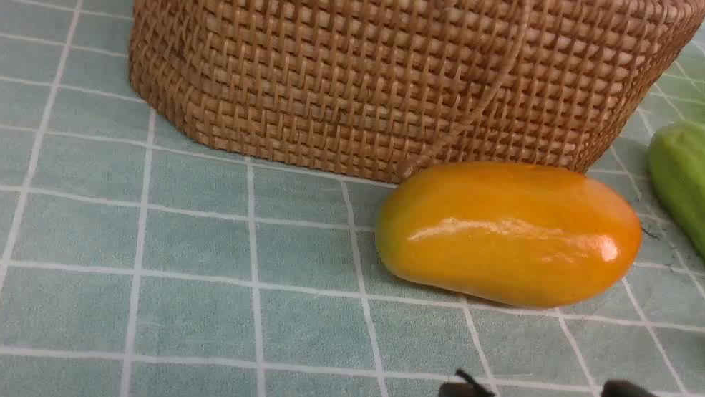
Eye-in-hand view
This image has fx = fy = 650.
> Quick one: is the mango located at <506, 233> under 1.2 in wide?
Nope
> What's the biggest dimension of the mango located at <506, 233> (inches)? Digits only.
4.4
> How far is the mango located at <506, 233> from where the picture was taken (inches)? Digits only.
10.2
